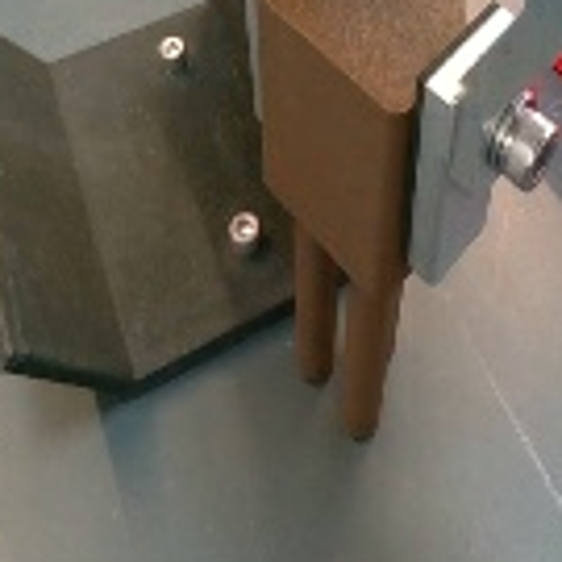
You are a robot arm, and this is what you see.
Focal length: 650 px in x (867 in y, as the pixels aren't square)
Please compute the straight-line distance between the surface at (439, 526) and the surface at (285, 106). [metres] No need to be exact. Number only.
0.10
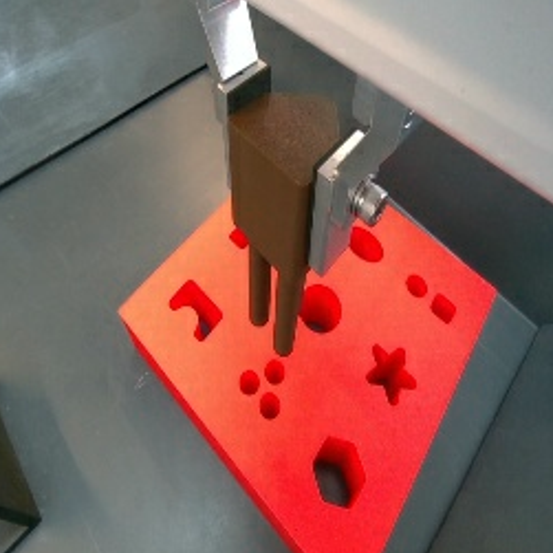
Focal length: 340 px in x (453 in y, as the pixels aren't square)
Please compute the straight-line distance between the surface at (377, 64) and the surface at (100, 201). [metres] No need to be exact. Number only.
0.39
